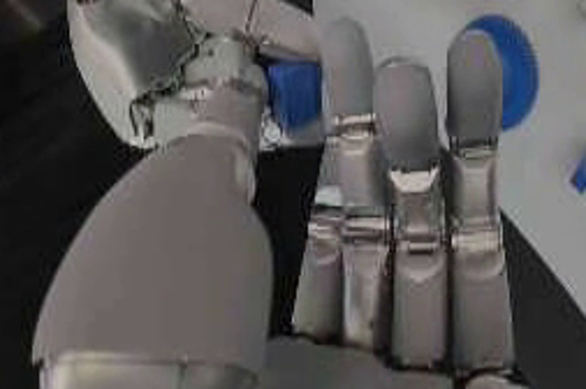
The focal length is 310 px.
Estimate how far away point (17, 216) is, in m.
0.73
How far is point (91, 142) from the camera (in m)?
0.90
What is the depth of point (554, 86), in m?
0.14
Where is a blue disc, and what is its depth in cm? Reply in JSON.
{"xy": [508, 68], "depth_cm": 15.4}
